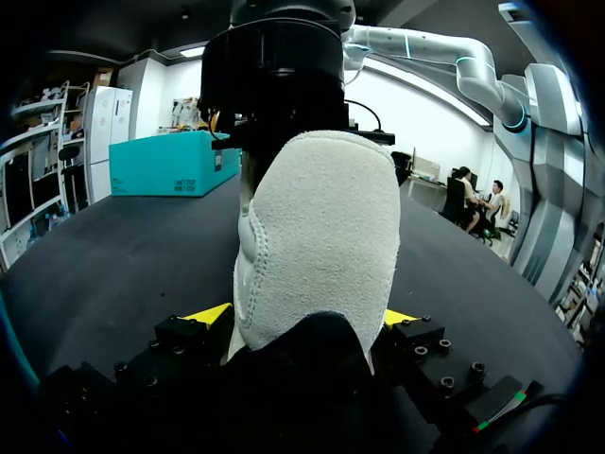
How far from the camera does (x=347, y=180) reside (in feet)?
0.241

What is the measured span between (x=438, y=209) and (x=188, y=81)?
539.1 cm

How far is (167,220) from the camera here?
0.857 feet

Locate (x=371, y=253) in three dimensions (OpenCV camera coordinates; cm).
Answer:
(2.7, 0.8, 7.2)

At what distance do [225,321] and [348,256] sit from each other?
0.069 metres

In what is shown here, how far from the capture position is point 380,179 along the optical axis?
0.246 ft

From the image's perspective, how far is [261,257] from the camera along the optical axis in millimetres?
76

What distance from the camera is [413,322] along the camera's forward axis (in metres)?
0.074

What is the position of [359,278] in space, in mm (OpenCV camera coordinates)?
(22, 17, 71)

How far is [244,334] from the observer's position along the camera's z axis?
0.077 metres

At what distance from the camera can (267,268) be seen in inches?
2.97

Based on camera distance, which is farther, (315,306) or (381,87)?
(381,87)

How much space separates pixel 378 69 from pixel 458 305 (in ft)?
11.661

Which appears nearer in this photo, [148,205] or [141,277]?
[141,277]

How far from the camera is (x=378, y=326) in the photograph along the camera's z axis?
0.074 m

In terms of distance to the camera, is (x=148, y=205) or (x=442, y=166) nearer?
(x=148, y=205)

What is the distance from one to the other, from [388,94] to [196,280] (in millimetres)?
3724

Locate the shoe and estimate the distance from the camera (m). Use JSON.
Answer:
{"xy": [318, 235], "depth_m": 0.073}
